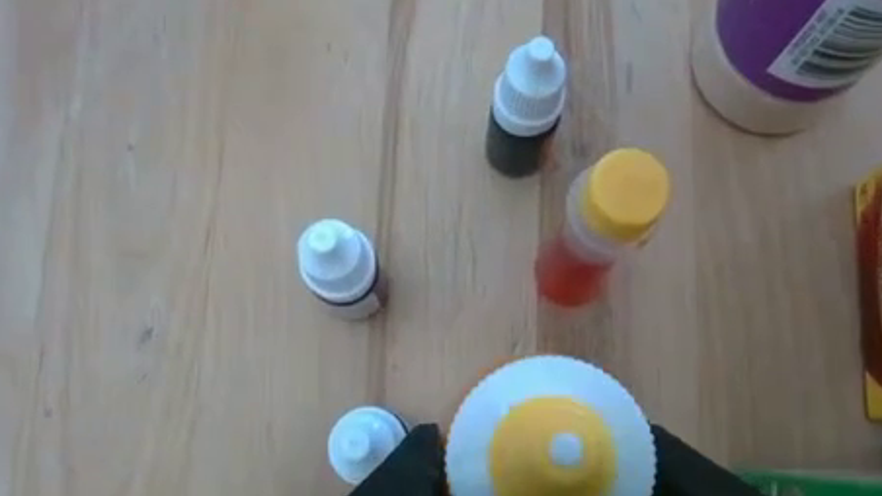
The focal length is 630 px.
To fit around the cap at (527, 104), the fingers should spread 17 mm.
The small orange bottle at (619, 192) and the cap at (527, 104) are 43 mm apart.
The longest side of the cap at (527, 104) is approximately 24 mm.
